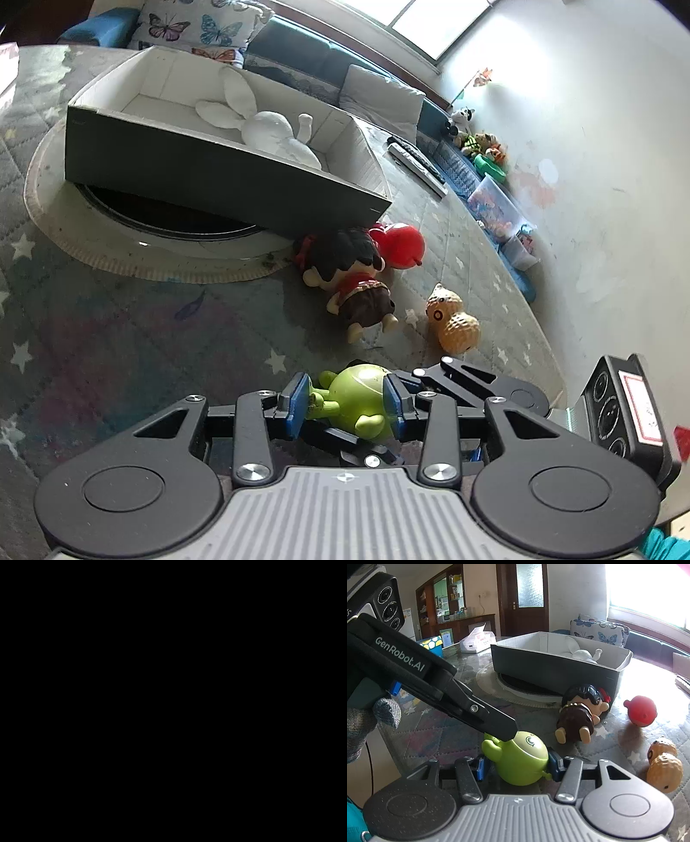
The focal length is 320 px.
depth reading for the peanut toy seen at (453, 321): 29.2 cm
camera-to-round turntable seen at (129, 241) distance: 17.7 cm
the red ball toy seen at (404, 245) distance to camera: 30.7 cm
sensor-to-white rabbit seen at (267, 129) distance: 27.4 cm
lens-to-point (156, 475) distance: 5.0 cm
measured depth of the dark-haired doll seen at (350, 276): 23.0 cm
the grey box seen at (207, 177) depth: 20.2 cm
